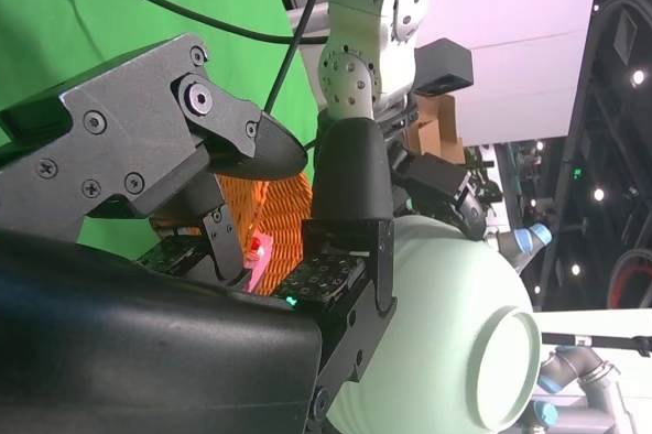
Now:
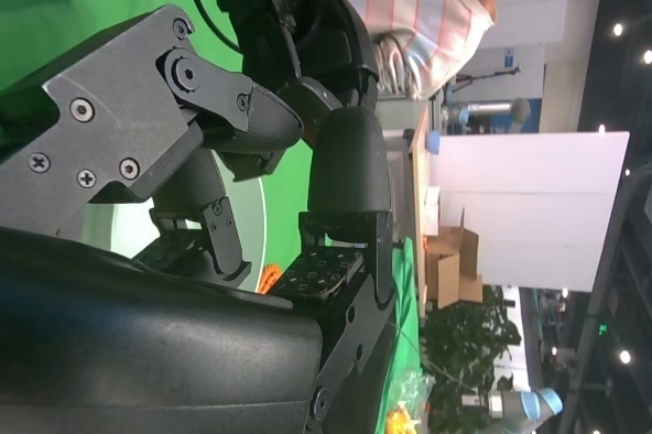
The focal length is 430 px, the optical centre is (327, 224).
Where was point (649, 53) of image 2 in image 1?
out of view
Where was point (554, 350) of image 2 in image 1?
[533, 202]
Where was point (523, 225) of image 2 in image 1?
[497, 79]
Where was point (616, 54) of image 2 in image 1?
out of view
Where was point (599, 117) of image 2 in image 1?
out of view
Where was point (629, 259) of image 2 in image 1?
[600, 100]
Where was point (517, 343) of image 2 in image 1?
[499, 199]
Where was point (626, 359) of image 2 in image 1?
[599, 196]
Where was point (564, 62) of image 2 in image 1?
out of view
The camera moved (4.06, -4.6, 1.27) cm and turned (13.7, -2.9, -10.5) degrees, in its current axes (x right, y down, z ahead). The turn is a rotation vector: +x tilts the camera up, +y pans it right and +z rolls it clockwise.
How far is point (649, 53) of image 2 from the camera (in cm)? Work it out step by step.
Same point in image 1: out of view, so can't triangulate
Estimated depth ≈ 413.0 cm
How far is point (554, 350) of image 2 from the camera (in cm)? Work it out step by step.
Same point in image 1: (533, 202)
Lens distortion: small
With the camera's turn undone = (533, 202) rotated by (-13.7, 2.9, 10.5) degrees = (557, 349)
Disparity in x = 557 − 554 = 3 px, too small to triangulate
Estimated depth ≈ 505.2 cm
